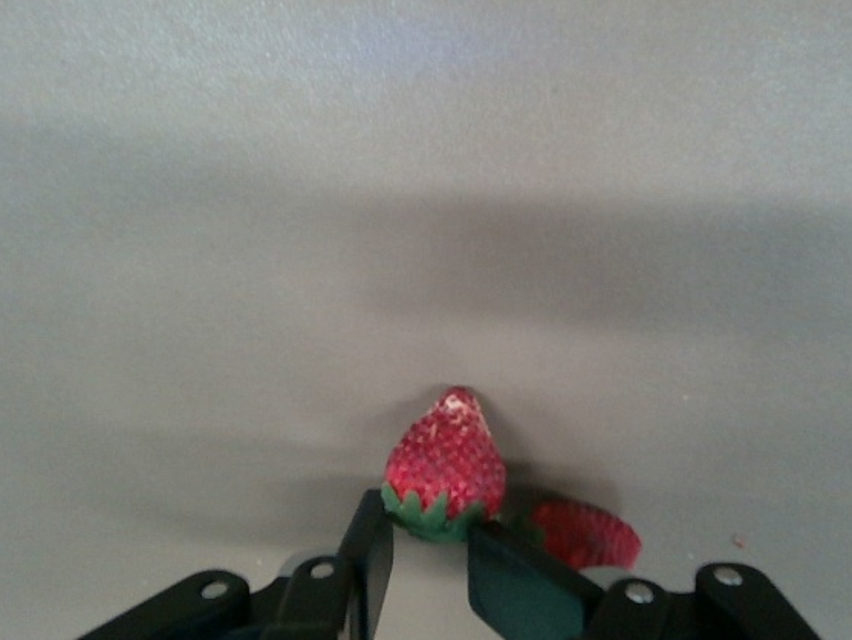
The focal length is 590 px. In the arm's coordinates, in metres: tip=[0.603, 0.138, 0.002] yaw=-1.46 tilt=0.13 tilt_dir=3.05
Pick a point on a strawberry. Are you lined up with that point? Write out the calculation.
Strawberry: pixel (442, 486)
Where the gripper would land: (442, 512)
Gap right in the picture ≈ 0.003 m
Gap up in the picture ≈ 0.023 m
Picture right, in the arm's axes = (cos(yaw), sin(yaw)) = (cos(-1.46), sin(-1.46)) = (0.111, -0.994)
Picture up, in the arm's axes = (-sin(yaw), cos(yaw)) = (0.994, 0.111)
Move = gap right · picture right + gap up · picture up = 0.003 · (0.111, -0.994) + 0.023 · (0.994, 0.111) = (0.023, 0.000) m
Target = tip + move = (0.603, 0.138) + (0.023, 0.000) = (0.626, 0.138) m
Length of the move = √(0.023² + 0.000²) = 0.023 m
Lined up (within 0.02 m)? 0.023 ≥ 0.02, so no
